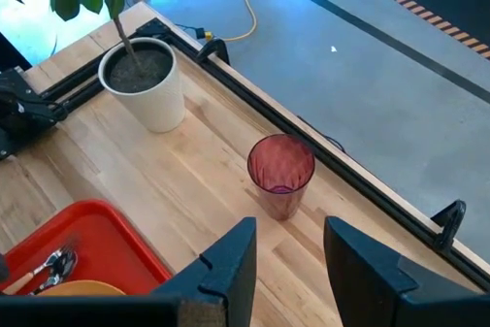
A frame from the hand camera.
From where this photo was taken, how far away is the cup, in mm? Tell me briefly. Estimated at 445 mm.
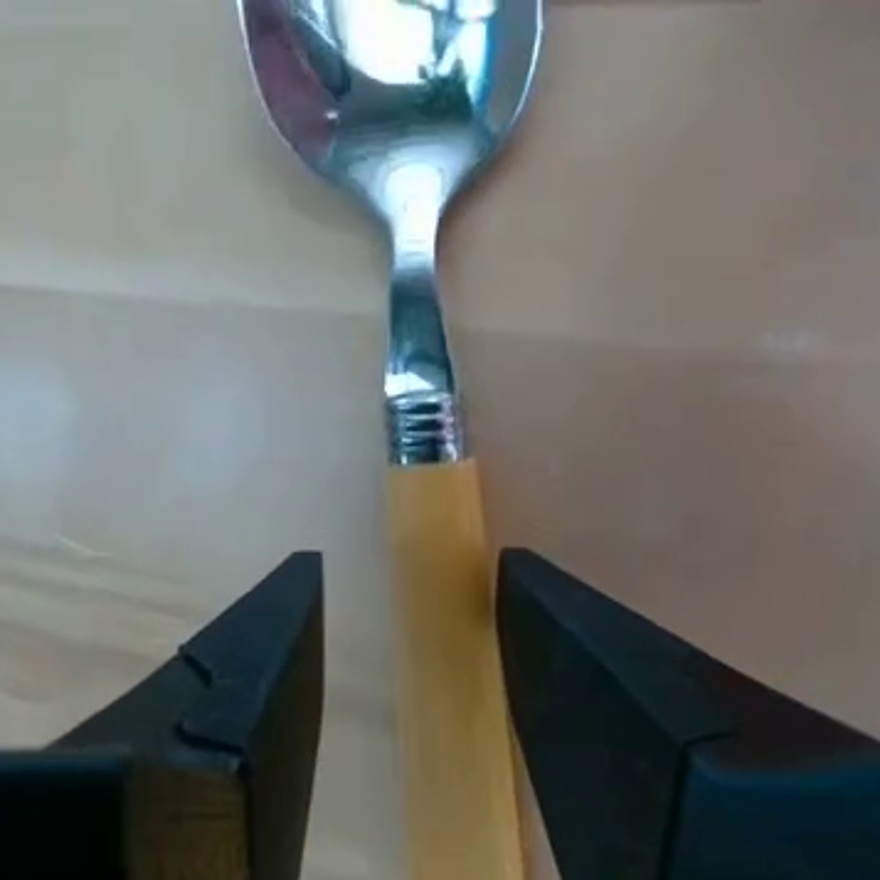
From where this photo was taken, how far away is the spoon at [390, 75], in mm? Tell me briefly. Estimated at 115 mm.
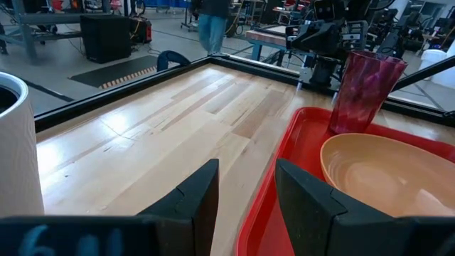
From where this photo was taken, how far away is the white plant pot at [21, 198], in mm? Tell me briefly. Estimated at 159 mm.
